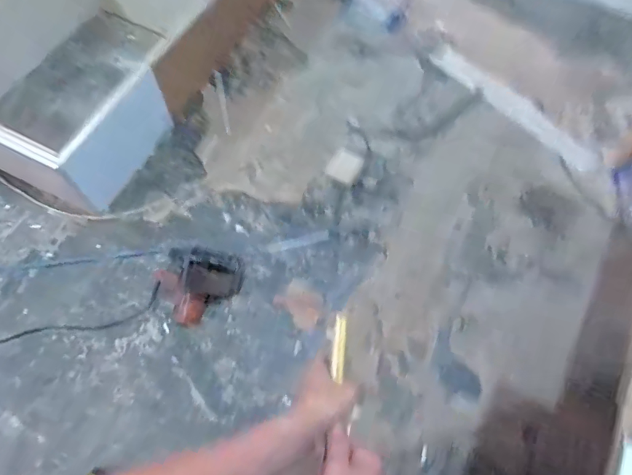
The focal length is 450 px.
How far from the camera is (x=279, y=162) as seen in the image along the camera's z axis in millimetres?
1731

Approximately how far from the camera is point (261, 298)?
4.884ft

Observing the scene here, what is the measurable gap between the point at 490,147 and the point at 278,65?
3.280 ft

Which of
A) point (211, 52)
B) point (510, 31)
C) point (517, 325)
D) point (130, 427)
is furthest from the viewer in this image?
point (510, 31)

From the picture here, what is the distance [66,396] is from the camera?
137.8 centimetres

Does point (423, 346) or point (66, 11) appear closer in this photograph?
point (423, 346)

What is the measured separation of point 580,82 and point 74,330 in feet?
7.166

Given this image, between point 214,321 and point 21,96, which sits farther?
point 21,96

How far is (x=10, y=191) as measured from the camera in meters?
1.649

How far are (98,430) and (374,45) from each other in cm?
206.6

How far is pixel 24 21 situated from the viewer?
1.831 metres

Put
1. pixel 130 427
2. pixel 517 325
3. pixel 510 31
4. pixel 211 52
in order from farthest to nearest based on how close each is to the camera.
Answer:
pixel 510 31, pixel 211 52, pixel 517 325, pixel 130 427

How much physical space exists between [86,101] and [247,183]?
2.910ft

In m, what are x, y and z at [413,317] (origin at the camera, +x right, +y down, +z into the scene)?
(0.319, 0.260, 1.468)

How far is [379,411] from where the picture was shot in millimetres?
1345

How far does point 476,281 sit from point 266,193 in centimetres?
82.4

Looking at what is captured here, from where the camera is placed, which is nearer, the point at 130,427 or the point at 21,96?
the point at 130,427

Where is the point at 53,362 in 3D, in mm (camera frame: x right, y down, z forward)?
(-829, 395, 1416)

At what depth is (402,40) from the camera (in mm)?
2271

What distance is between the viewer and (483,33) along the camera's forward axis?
2.121 m

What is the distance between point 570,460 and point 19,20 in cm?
247.0

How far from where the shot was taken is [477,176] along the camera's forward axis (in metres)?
1.671

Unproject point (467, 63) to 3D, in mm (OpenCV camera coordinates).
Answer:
(735, -843, 2178)
